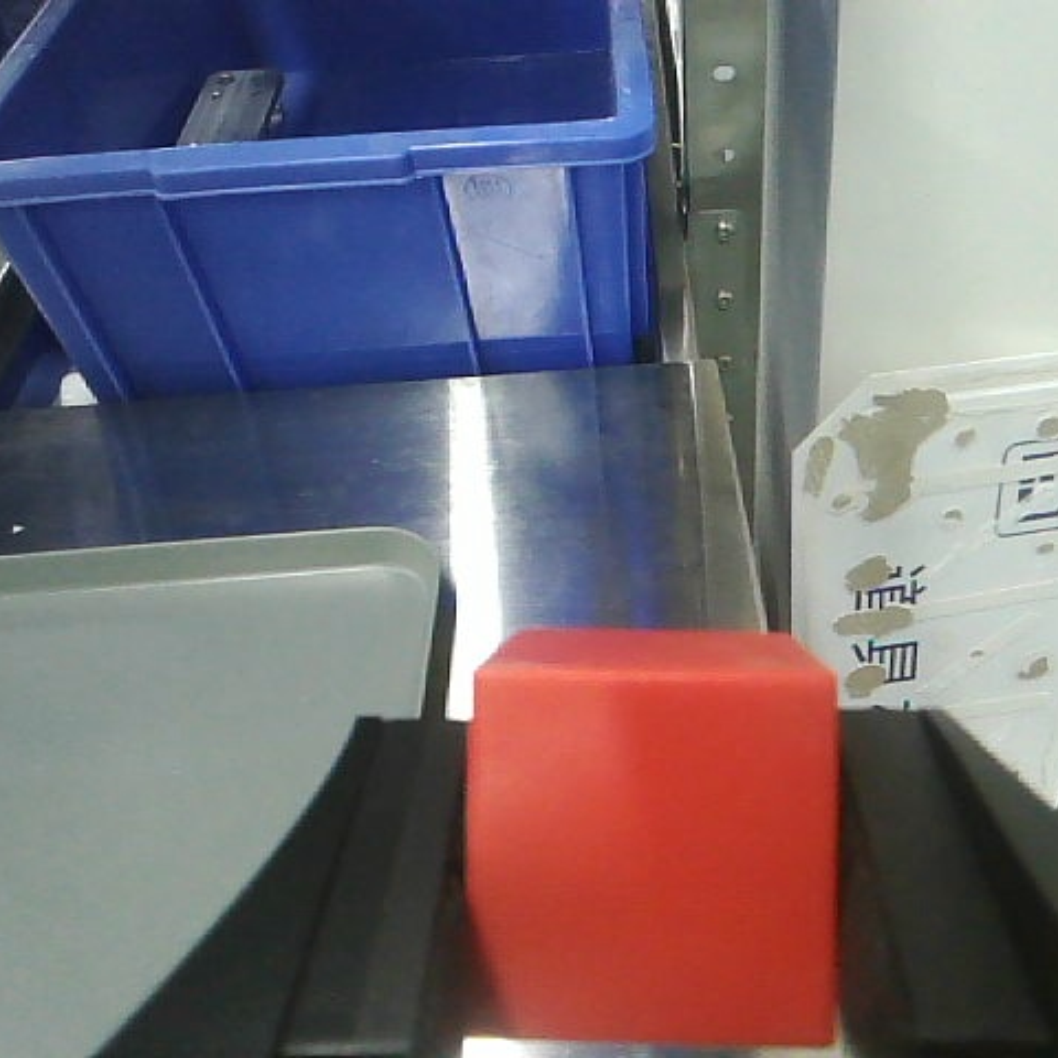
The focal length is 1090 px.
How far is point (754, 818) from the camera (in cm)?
9.6
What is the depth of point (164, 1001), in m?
0.075
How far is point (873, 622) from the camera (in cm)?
103.0
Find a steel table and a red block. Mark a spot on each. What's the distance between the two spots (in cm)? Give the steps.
Steel table: at (563, 472), depth ≈ 53.9 cm
Red block: at (653, 834), depth ≈ 9.5 cm
Gap across the image ≈ 5.8 cm
Depth gap = 53.9 - 9.5 = 44.4 cm
Total distance = sqrt(gap across the image^2 + depth gap^2) = sqrt(5.8^2 + 44.4^2) = 44.8 cm
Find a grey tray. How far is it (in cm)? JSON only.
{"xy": [166, 730], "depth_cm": 42.7}
